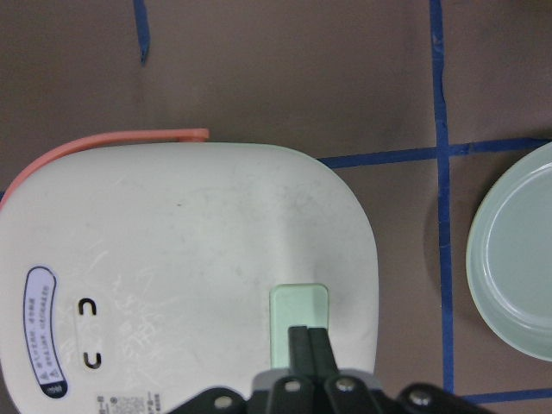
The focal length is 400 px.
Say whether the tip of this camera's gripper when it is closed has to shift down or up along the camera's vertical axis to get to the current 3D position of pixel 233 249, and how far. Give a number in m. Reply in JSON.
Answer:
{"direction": "up", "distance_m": 0.041}

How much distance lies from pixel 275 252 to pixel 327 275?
0.025 m

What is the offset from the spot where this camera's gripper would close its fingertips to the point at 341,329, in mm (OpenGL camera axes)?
(17, 4, -21)

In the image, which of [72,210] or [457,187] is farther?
[457,187]

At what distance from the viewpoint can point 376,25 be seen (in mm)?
331

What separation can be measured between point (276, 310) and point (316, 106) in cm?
21.5

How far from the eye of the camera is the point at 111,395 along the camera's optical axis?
0.184 meters

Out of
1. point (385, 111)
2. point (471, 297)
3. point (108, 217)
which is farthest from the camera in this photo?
point (471, 297)

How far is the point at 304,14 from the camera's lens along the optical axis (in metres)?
0.331

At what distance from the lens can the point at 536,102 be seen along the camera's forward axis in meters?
0.339

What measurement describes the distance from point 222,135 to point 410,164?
167 mm

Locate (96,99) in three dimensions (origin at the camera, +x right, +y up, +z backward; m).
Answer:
(-0.161, 0.091, -0.346)

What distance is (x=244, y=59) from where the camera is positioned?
33.8 centimetres

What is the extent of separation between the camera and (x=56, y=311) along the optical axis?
17.7 cm

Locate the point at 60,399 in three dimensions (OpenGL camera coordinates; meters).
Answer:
(-0.103, -0.091, -0.185)

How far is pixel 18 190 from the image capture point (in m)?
0.182

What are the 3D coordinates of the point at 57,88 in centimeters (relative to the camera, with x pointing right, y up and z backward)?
(-19.4, 10.0, -34.4)

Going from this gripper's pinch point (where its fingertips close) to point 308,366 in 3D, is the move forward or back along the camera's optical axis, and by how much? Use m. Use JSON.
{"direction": "back", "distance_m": 0.033}

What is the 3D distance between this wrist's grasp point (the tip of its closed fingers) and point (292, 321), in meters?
0.020

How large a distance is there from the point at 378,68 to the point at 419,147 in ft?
0.250

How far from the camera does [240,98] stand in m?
0.343

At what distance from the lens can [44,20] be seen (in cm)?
33.6

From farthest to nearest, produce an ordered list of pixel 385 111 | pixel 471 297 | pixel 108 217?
pixel 471 297 > pixel 385 111 > pixel 108 217

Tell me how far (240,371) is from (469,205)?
26.5 cm

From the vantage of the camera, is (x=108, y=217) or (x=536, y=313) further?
(x=536, y=313)

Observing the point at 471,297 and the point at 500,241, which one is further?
the point at 471,297

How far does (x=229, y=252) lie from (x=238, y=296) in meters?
0.020
